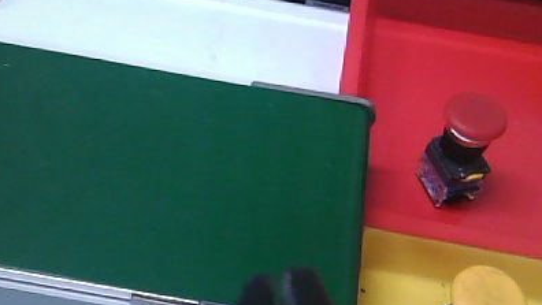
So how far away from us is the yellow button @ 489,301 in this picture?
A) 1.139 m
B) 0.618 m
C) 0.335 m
C)

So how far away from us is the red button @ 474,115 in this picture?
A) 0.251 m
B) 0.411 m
B)

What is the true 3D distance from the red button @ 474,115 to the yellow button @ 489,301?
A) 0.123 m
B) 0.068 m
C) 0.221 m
A)

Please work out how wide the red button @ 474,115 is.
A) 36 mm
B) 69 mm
A)

